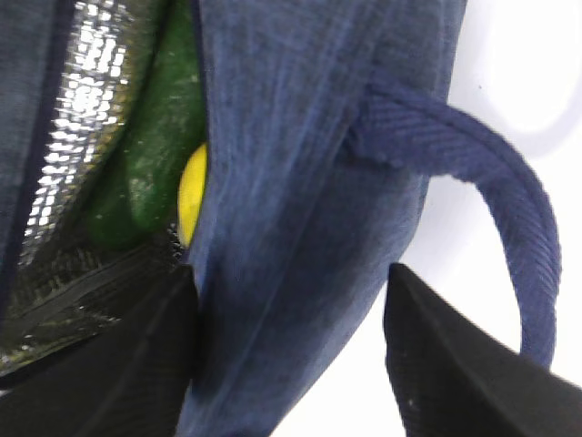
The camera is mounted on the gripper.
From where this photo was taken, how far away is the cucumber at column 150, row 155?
About 179 millimetres.

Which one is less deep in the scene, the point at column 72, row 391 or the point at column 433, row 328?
The point at column 72, row 391.

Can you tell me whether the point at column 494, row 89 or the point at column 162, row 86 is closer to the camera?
The point at column 162, row 86.

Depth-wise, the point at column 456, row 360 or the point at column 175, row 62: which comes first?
The point at column 456, row 360.

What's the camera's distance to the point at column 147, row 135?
About 175 millimetres.

